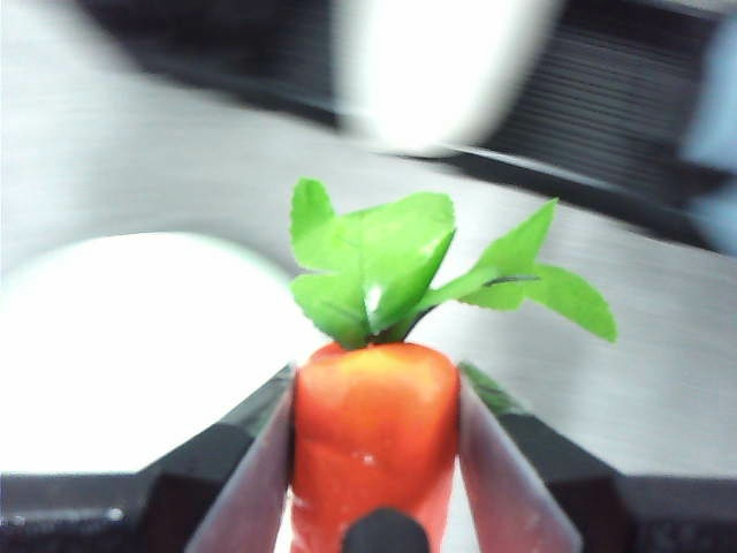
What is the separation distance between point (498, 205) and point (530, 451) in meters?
0.184

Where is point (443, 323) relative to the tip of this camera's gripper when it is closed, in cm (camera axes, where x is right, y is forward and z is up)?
(3.2, 11.4, 0.3)

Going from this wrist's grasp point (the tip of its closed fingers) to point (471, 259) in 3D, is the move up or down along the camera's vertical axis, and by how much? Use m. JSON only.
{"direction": "up", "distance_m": 0.033}

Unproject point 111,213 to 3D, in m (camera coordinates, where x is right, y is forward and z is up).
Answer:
(-0.149, 0.291, 0.034)

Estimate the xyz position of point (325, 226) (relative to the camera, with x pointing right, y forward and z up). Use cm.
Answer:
(-1.4, 13.4, 1.3)

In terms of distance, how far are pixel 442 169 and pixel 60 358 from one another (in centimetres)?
22.2

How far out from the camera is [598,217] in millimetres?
248

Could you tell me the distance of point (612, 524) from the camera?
67 millimetres

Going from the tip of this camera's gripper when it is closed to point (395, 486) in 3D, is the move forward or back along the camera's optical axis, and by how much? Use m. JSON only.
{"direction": "back", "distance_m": 0.029}

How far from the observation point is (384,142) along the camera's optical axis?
0.895ft

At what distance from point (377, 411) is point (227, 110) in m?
0.241

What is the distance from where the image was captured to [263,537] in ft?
0.334

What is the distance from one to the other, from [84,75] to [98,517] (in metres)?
0.338

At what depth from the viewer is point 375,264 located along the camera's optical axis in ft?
0.401

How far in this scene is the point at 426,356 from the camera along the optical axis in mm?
117

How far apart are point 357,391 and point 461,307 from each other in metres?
0.146

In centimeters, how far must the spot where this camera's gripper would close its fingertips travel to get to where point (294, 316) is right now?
13.4

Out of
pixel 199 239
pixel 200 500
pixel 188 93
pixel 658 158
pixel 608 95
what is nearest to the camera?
pixel 200 500

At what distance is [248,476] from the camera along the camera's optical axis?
8.8cm

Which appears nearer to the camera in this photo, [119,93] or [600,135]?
[600,135]

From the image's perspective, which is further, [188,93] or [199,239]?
[188,93]

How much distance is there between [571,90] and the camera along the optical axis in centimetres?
25.9

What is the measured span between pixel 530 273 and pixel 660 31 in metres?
0.202

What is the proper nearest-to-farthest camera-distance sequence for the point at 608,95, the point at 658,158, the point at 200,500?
the point at 200,500
the point at 658,158
the point at 608,95

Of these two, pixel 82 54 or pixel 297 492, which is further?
pixel 82 54

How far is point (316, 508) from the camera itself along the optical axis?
0.108 metres

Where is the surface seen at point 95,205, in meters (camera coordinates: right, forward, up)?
(-0.159, 0.294, 0.039)
